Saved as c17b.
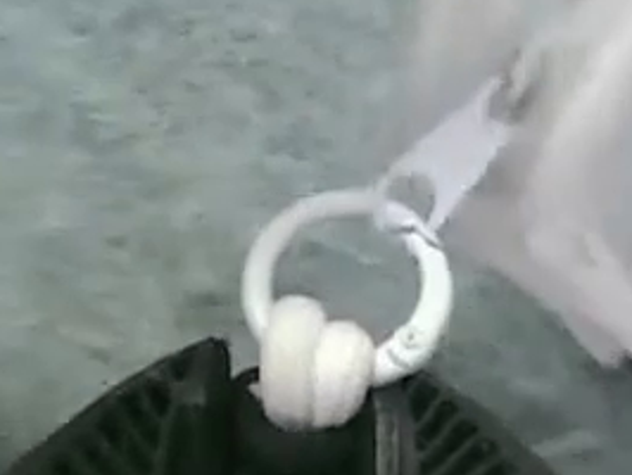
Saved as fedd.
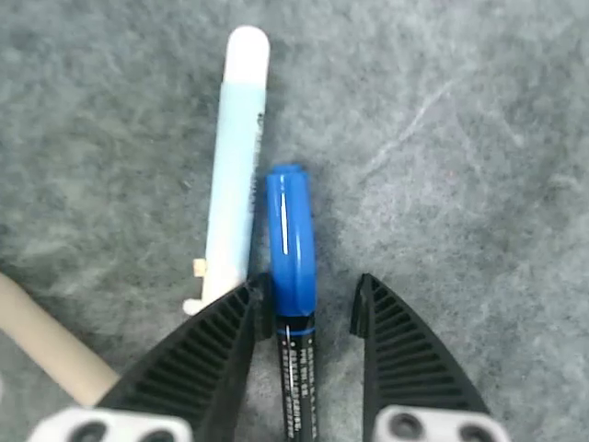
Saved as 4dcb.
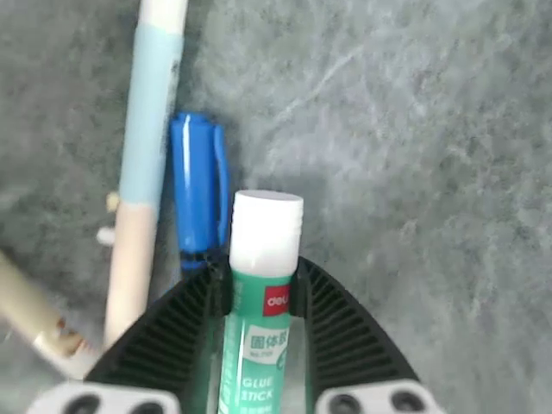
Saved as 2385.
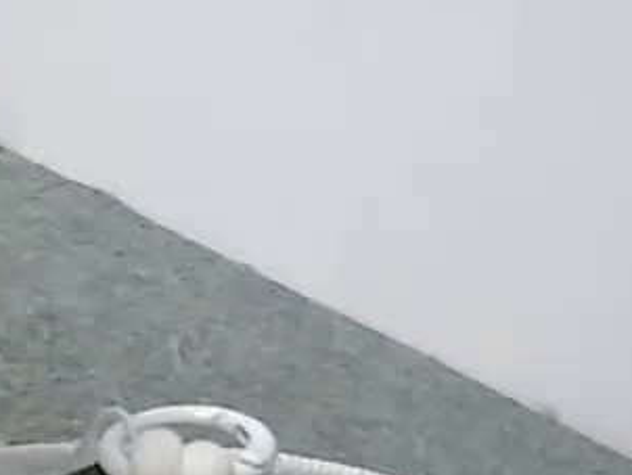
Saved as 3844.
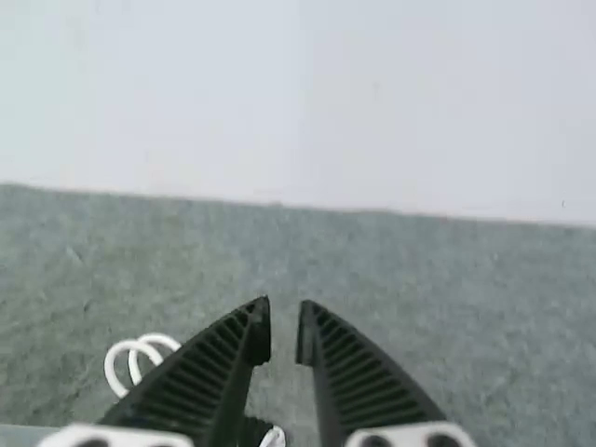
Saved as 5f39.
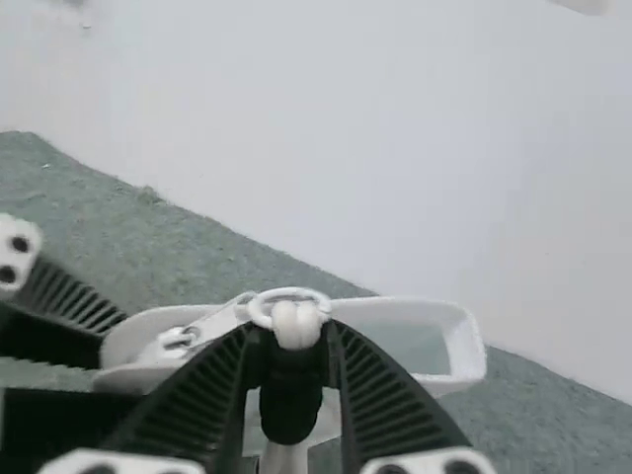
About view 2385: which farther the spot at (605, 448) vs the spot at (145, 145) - The spot at (145, 145)
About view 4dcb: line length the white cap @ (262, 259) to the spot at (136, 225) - 1.5 in
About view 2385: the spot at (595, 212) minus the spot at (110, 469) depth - 14.5 in
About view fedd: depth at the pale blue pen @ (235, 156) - 4.3 in
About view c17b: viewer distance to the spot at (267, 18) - 12.3 in
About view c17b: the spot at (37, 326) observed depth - 10.1 in
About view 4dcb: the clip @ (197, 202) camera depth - 4.6 in
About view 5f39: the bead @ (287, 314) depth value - 4.9 in
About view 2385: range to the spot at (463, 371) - 21.2 in
